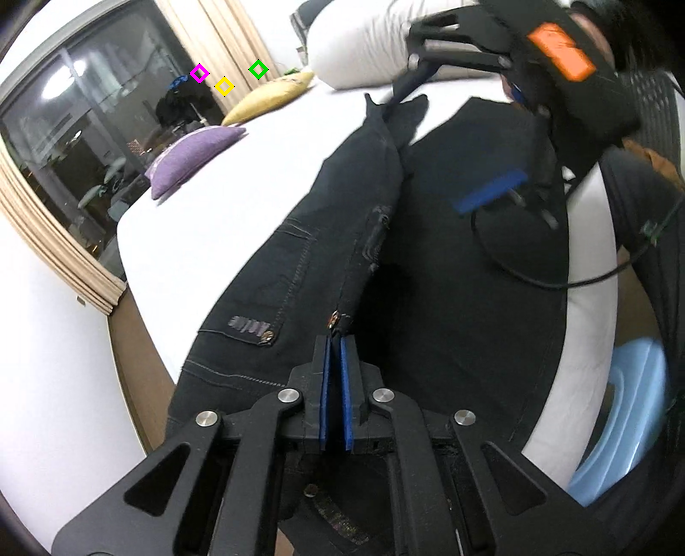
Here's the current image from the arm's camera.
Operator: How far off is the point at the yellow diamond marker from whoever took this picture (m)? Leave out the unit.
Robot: 2.5
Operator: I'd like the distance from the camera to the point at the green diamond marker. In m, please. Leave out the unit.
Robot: 2.6
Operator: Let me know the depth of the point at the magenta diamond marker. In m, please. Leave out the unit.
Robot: 2.2
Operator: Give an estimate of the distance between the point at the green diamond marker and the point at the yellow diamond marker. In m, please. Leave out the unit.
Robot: 0.5
